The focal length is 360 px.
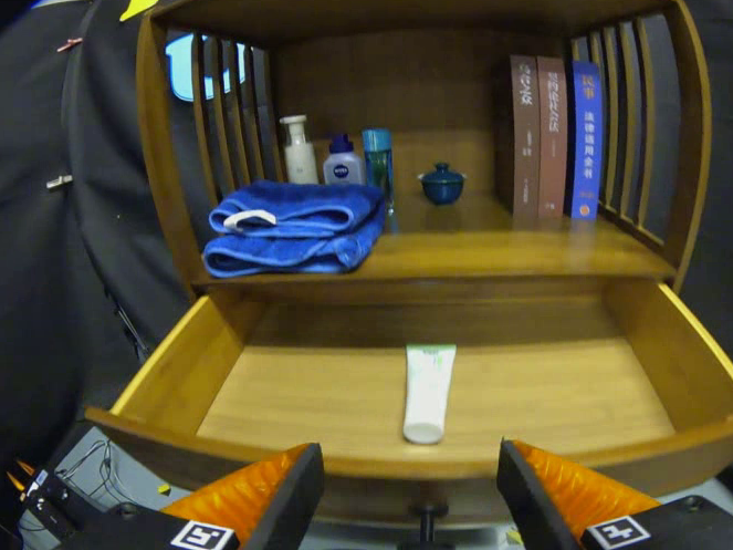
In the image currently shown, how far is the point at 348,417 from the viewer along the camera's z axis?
12.82 inches

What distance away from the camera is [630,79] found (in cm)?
30.1

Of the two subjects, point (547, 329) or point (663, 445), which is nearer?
point (663, 445)

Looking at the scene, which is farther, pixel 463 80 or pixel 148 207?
pixel 148 207

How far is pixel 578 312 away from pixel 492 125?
389 mm

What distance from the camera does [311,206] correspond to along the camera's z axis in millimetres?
378

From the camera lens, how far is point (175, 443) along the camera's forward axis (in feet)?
0.589

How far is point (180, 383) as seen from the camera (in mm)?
312

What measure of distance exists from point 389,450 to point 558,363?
215mm

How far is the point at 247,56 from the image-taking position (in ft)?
1.495

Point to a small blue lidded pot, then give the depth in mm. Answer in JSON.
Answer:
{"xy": [442, 184], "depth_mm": 508}

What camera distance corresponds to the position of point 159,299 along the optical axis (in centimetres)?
127.0

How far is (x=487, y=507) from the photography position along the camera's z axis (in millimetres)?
170

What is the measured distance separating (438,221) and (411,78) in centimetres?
31.8

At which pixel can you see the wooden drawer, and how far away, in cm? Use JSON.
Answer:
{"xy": [690, 359], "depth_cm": 22.3}

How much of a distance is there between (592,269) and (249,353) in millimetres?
408

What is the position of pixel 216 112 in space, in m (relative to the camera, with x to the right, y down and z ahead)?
(-0.208, -0.253, 0.411)

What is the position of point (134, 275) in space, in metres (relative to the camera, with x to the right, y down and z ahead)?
(-0.892, -0.025, 1.178)

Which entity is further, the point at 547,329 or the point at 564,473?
the point at 547,329
